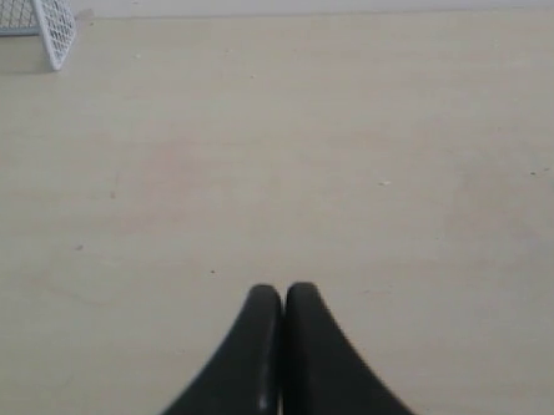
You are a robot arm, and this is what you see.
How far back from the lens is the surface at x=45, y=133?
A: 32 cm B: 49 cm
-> B
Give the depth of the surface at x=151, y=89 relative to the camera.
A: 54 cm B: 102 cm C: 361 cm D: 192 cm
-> A
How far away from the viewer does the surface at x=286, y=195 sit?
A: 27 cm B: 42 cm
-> B
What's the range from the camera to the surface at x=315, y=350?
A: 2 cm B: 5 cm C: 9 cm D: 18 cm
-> C
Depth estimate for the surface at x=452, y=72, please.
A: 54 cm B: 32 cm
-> A
